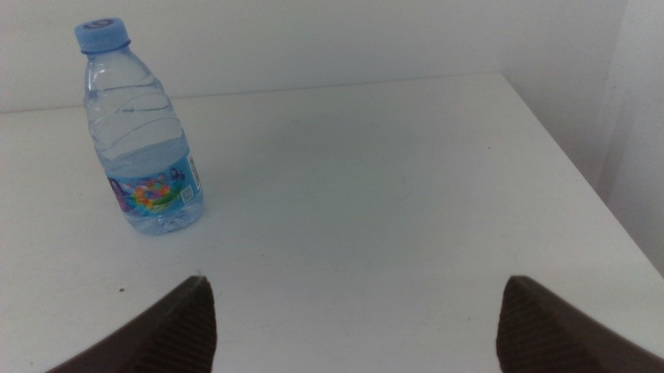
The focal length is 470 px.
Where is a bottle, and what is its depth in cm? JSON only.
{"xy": [141, 146], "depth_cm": 33.8}
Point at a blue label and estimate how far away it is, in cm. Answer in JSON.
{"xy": [153, 195], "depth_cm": 35.6}
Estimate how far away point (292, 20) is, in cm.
56.8
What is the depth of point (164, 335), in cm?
8.9
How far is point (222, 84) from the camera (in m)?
0.614
